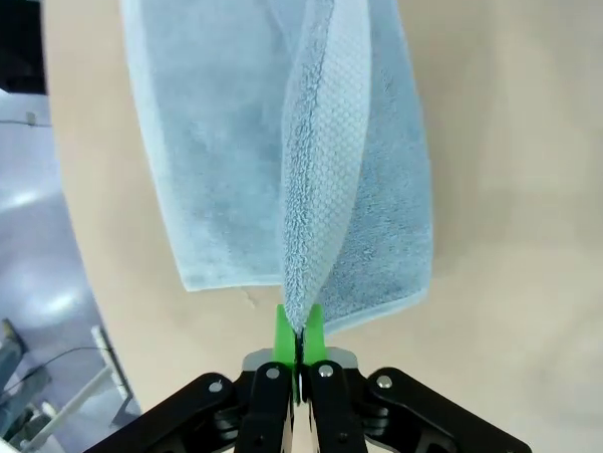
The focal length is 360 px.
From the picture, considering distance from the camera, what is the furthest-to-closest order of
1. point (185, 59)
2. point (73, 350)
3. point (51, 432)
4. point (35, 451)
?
point (73, 350) → point (51, 432) → point (35, 451) → point (185, 59)

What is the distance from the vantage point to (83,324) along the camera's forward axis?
1.717 meters

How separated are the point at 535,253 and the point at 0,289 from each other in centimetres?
287.0

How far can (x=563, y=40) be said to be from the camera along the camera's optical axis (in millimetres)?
165

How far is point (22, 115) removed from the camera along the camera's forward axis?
1387 mm

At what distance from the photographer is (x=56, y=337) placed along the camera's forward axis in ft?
6.068

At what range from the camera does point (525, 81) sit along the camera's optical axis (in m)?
0.182

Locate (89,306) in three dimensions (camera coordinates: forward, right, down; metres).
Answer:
(1.650, -1.106, 0.416)

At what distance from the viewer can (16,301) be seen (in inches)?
73.82

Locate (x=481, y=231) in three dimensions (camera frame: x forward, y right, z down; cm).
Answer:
(21.8, 11.7, 0.3)

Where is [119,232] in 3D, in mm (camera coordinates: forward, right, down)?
(289, -157, 5)

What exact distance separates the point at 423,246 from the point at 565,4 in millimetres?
191

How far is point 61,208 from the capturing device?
149.0 centimetres

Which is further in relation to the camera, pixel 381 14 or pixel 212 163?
pixel 212 163

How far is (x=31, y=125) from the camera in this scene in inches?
54.71

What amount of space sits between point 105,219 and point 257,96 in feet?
0.576

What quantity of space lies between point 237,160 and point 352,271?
107 millimetres

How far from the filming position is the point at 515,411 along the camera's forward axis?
0.826 feet

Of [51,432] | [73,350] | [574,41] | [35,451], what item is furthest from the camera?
[73,350]

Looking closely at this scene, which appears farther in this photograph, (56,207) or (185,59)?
(56,207)

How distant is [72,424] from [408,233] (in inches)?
123.94

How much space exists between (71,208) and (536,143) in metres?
0.381
